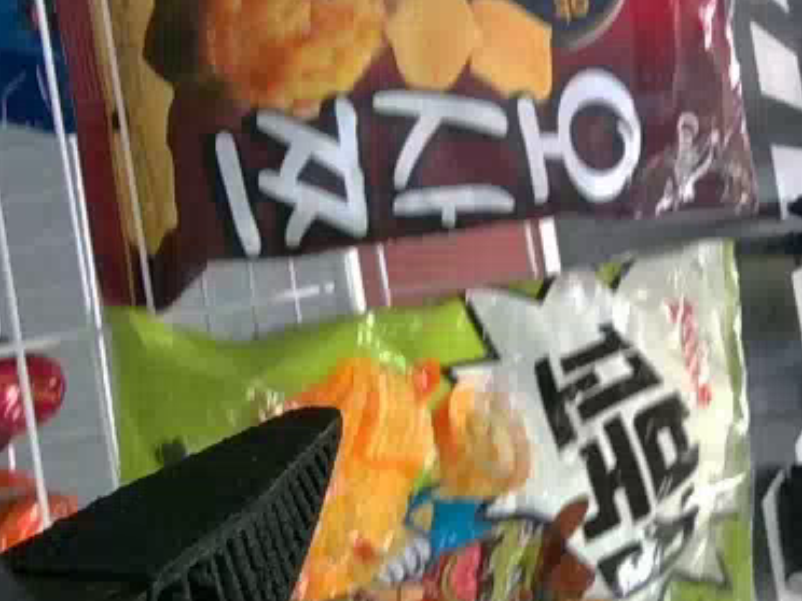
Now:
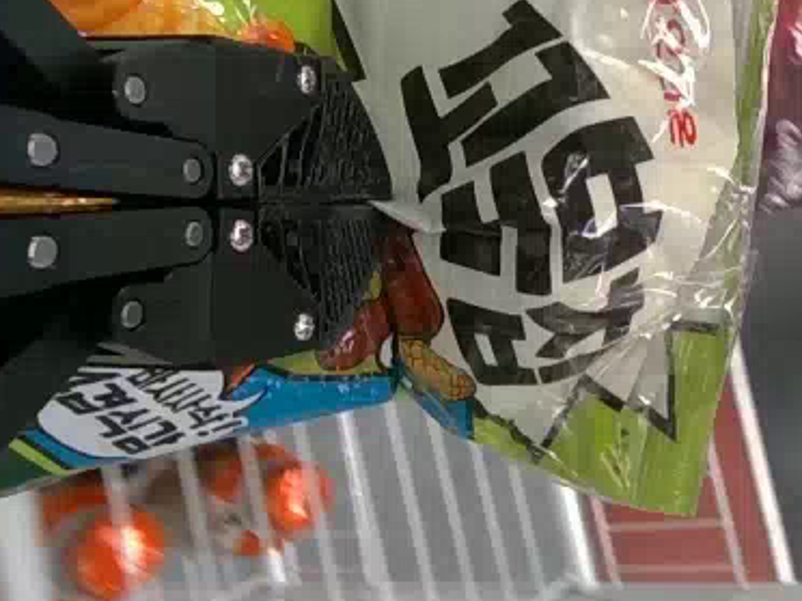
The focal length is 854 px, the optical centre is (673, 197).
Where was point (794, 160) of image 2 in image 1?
[695, 162]
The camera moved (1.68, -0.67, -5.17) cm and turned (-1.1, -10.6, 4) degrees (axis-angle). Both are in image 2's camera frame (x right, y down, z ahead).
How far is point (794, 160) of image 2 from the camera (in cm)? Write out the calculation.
In image 1: (695, 162)
Lens distortion: small
With the camera's turn undone = (695, 162) rotated by (1.1, 10.6, -4) degrees = (853, 137)
Shift in x = 853 - 794 = 59 px
Pixels from centre = 853 - 673 = 180 px
Depth = (focal length × move right - pixels from centre × move ahead) / shift = (854 × 1.68 - 180 × (-5.17)) / 59 = (1434.72 - (-930.6)) / 59 = 2365.32 / 59 = 40.1 cm
